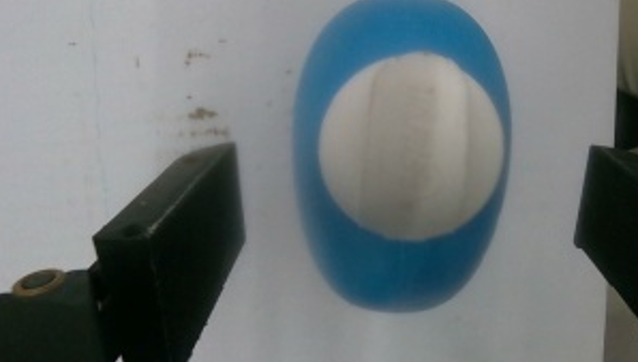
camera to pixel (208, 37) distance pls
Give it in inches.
Pixel (208, 37) lies at roughly 10.6 in from the camera.

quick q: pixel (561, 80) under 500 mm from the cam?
yes

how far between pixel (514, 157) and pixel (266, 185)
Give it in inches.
The 3D distance between pixel (514, 157) and pixel (266, 185) comes to 5.7 in.

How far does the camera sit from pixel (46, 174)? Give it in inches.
Pixel (46, 174) lies at roughly 11.6 in from the camera.

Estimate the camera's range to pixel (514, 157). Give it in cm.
Pixel (514, 157) lies at roughly 25.9 cm from the camera.

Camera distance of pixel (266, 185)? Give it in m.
Seen from the camera, pixel (266, 185) lies at a depth of 0.279 m.

